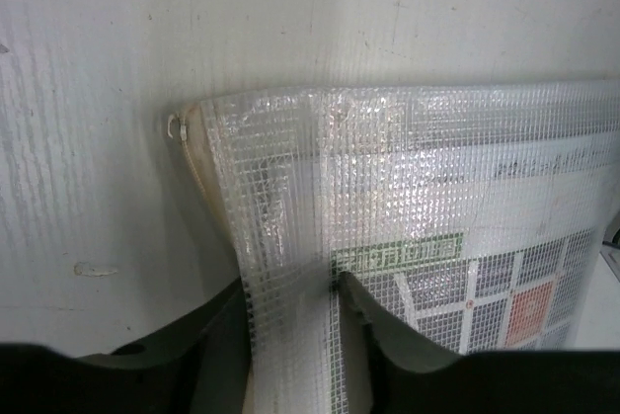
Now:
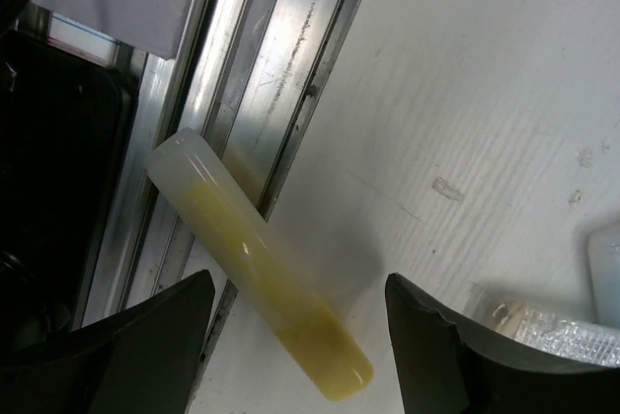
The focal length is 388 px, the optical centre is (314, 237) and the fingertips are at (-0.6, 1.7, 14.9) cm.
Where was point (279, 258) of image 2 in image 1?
out of view
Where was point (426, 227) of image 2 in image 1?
[100, 312]
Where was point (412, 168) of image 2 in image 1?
[37, 267]
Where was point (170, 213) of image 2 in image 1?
out of view
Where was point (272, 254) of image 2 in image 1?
out of view
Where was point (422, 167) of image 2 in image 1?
[48, 261]
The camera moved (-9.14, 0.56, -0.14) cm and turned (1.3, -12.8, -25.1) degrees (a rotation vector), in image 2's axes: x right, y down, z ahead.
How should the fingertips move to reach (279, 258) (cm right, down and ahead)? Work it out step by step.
Match in image 1: out of view, so can't triangulate
Estimated depth: about 13.7 cm
Right of the camera = (x - centre x) * depth / focal length = (279 - 314) * 13.7 / 388 = -1.2 cm
Down from the camera = (y - centre y) * depth / focal length = (258 - 237) * 13.7 / 388 = 0.7 cm
From the fingertips = (right, down, depth) - fingertips = (-1.2, 0.7, 13.7) - (-0.6, 1.7, 14.9) = (-0.6, -1.0, -1.2) cm
Between the fingers? maybe
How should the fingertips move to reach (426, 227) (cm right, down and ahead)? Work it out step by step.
Match in image 1: (100, 312)
Lens distortion: small
Corrected for the turn = (100, 312) rotated by (-1.3, 12.8, 25.1) degrees = (188, 242)
Disparity in x = 188 - 426 = -238 px
Pixels from centre = 188 - 314 = -126 px
Depth = (focal length * move right - pixels from centre * move ahead) / disparity = (388 * (-9.14) - (-126) * (-0.14)) / (-238) = (-3546.32 - 17.64) / (-238) = -3563.96 / (-238) = 15.0 cm
Right of the camera = (x - centre x) * depth / focal length = (426 - 314) * 15.0 / 388 = 4.3 cm
Down from the camera = (y - centre y) * depth / focal length = (227 - 237) * 15.0 / 388 = -0.4 cm
From the fingertips = (right, down, depth) - fingertips = (4.3, -0.4, 15.0) - (-0.6, 1.7, 14.9) = (4.9, -2.1, 0.1) cm
Between the fingers? no
